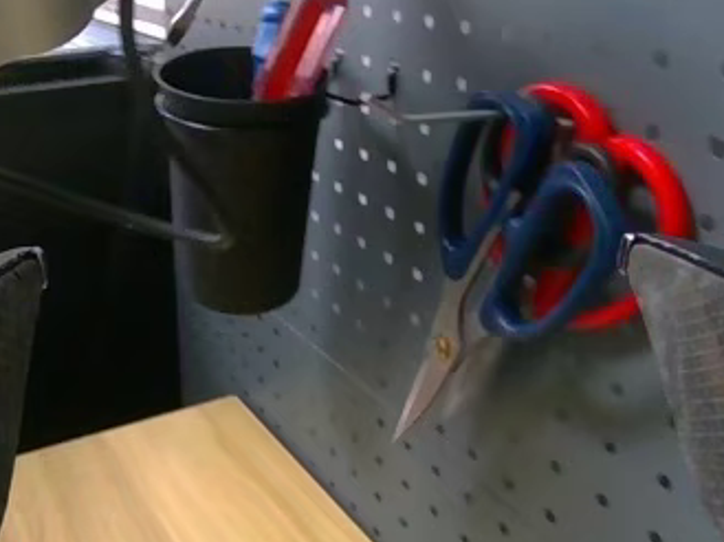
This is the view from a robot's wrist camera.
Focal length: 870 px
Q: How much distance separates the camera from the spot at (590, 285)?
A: Looks like 31.1 cm.
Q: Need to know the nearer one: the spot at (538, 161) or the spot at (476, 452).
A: The spot at (538, 161) is the nearer one.
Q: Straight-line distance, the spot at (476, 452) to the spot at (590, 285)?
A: Roughly 12.7 cm in a straight line.
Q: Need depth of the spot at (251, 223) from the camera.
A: About 39.8 cm from the camera.
